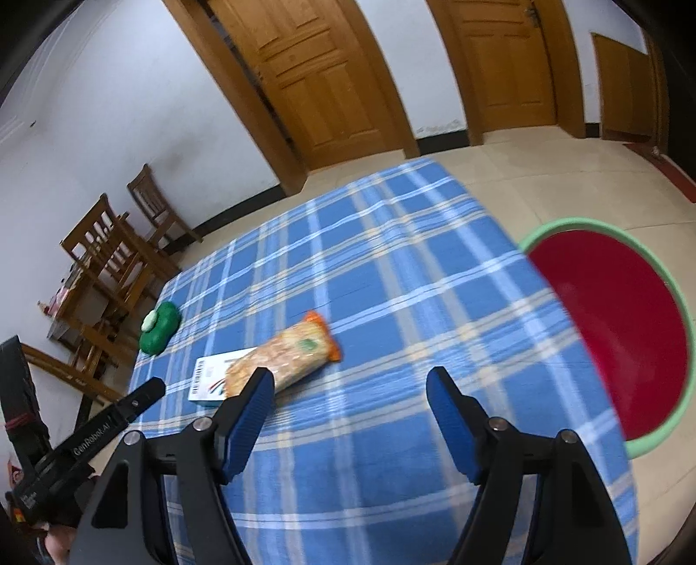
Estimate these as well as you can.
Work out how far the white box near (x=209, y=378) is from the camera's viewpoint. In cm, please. 22.3
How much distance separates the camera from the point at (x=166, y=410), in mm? 251
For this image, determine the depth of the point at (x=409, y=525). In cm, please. 11.3
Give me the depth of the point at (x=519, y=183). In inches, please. 40.6
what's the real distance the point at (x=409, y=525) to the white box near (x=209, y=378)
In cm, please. 20.9
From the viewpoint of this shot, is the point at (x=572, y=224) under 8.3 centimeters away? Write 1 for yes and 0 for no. 0
